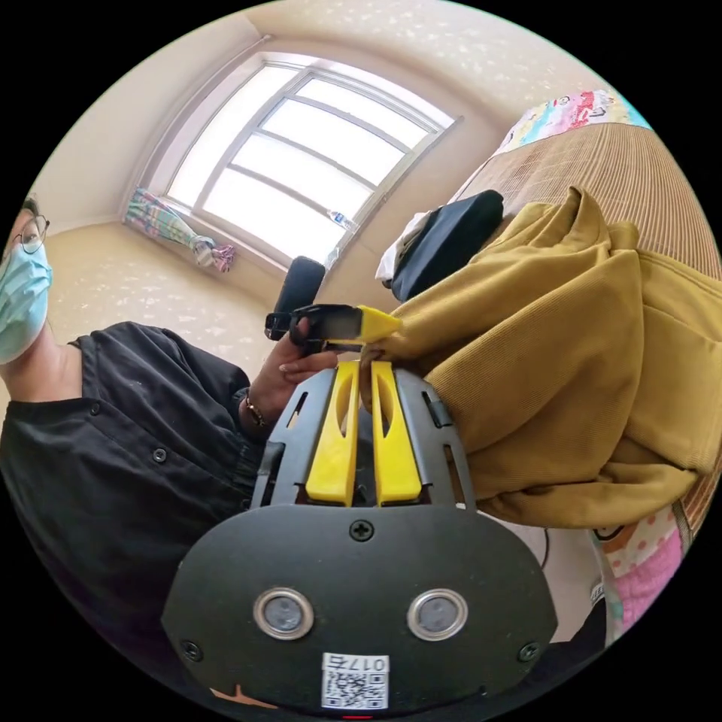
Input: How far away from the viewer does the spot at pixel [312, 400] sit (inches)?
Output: Looks like 3.6 in.
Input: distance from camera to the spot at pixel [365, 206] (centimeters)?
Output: I'd estimate 145.0 cm.
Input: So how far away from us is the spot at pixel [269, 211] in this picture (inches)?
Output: The depth is 58.8 in.
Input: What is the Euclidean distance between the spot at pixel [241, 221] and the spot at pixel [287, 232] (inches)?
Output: About 19.8 in, straight-line.
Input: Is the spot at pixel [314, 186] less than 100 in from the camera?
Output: Yep
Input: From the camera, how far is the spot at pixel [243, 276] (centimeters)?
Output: I'd estimate 163.5 cm.
